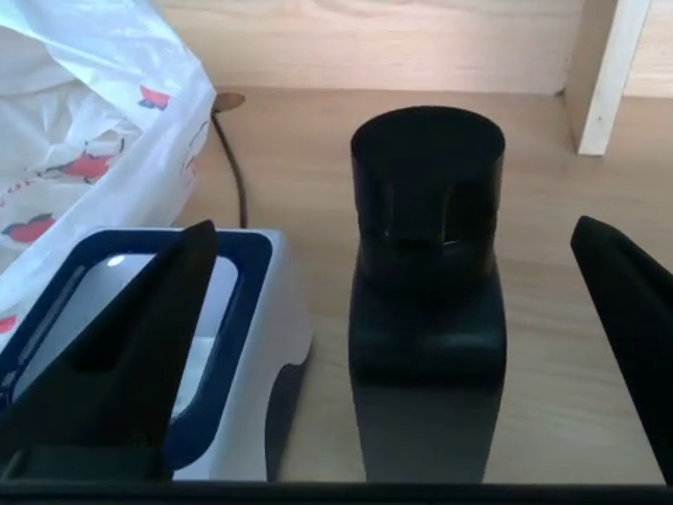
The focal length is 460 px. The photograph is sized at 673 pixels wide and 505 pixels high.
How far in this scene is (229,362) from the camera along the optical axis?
0.498ft

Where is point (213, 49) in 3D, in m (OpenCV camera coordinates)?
(-0.124, -0.206, 0.477)

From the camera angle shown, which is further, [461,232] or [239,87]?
[239,87]

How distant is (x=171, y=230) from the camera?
0.197m

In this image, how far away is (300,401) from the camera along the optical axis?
20.8 centimetres

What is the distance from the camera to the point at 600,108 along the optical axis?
0.299 metres

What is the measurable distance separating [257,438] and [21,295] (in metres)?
0.163

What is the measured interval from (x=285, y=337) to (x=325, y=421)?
0.044 metres

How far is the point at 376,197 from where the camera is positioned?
8.9 cm

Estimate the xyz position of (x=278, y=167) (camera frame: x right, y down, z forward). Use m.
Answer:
(-0.045, -0.066, 0.364)

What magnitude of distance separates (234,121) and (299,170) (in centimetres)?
11.7

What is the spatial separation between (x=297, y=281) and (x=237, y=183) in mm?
174

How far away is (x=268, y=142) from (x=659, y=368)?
35.4 cm

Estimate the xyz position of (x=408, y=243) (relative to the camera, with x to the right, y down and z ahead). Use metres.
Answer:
(0.015, -0.002, 0.092)

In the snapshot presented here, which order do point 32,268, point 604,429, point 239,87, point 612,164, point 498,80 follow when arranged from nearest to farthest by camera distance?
point 604,429, point 32,268, point 612,164, point 498,80, point 239,87

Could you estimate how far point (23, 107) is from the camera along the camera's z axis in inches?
16.77

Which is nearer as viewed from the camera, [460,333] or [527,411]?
[460,333]

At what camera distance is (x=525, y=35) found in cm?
36.4

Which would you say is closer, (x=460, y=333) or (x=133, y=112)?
(x=460, y=333)

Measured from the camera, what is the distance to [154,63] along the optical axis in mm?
286

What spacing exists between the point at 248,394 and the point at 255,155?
268 millimetres

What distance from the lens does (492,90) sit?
40.4cm

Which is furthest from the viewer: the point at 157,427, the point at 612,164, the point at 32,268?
the point at 612,164
